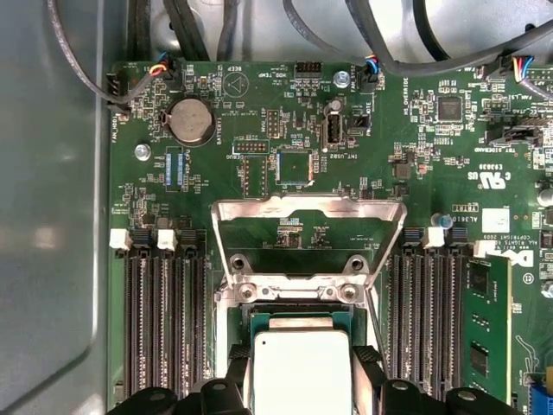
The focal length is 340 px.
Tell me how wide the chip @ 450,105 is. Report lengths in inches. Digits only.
0.4
